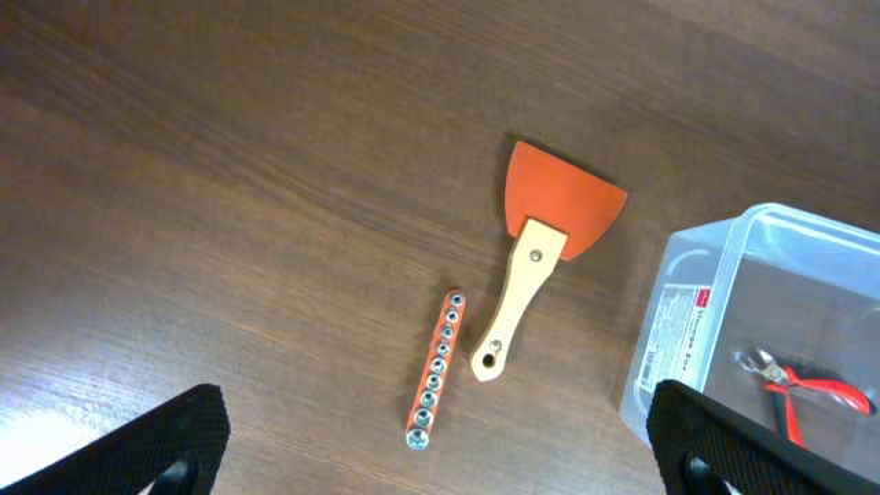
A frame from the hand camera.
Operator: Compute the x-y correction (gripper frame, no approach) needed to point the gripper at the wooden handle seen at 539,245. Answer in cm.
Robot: 7.6 cm to the right and 7.8 cm down
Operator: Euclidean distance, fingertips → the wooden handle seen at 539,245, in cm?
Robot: approx. 26.5 cm
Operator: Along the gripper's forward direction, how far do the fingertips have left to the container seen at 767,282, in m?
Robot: approx. 0.253 m
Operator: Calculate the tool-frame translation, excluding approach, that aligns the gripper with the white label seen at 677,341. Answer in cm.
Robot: 16.1 cm to the right and 11.8 cm down
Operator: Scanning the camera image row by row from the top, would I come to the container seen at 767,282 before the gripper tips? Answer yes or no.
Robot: yes
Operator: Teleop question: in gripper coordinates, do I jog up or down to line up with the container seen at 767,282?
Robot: down
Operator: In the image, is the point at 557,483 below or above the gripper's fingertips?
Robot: below
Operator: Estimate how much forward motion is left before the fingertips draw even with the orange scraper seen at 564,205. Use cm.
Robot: approx. 26.0 cm
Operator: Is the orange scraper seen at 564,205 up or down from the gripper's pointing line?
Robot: down
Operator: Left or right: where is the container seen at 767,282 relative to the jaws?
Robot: right
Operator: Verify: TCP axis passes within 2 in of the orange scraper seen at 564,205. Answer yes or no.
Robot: no
